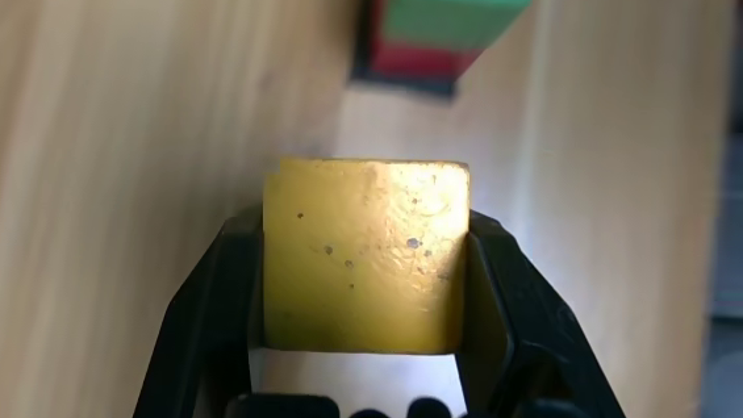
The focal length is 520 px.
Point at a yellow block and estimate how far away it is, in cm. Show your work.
Location: (364, 235)
Edge pixels: (363, 352), (367, 161)
Apparent size = sqrt((367 - 363)^2 + (352 - 161)^2) = 191 px
Physical size ≈ 3.7 cm
Distance from the camera = focal length * physical size / apparent size = 520 * 3.7 / 191 = 10.1 cm
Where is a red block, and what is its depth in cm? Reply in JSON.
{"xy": [393, 58], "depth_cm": 20.8}
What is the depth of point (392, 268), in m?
0.101
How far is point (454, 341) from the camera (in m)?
0.102
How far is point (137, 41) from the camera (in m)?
0.222
